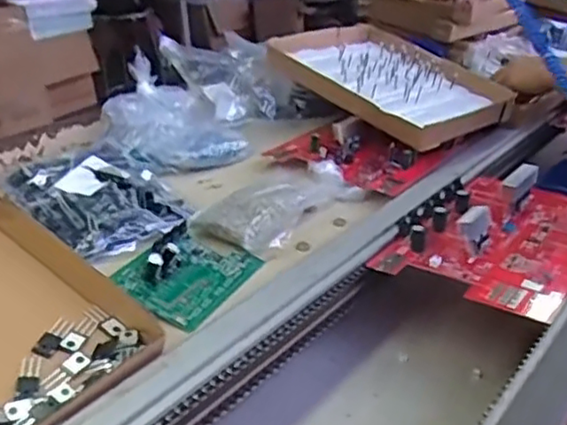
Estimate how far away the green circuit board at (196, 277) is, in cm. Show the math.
Edge pixels: (110, 277), (263, 261)
Physical size ≈ 14.9 cm
Size in pixels = √((263 - 110)² + (277 - 261)²) = 154 px
Focal length ≈ 660 px
Distance from the camera = focal length · physical size / size in pixels = 660 · 14.9 / 154 = 63.9 cm
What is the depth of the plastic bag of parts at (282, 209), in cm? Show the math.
Edge pixels: (189, 224), (365, 192)
Physical size ≈ 20.5 cm
Size in pixels = √((365 - 189)² + (224 - 192)²) = 179 px
Distance from the camera = focal length · physical size / size in pixels = 660 · 20.5 / 179 = 75.6 cm
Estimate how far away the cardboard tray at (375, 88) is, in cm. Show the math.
Edge pixels: (286, 36), (482, 128)
Physical size ≈ 32.4 cm
Size in pixels = √((482 - 286)² + (128 - 36)²) = 217 px
Distance from the camera = focal length · physical size / size in pixels = 660 · 32.4 / 217 = 98.5 cm
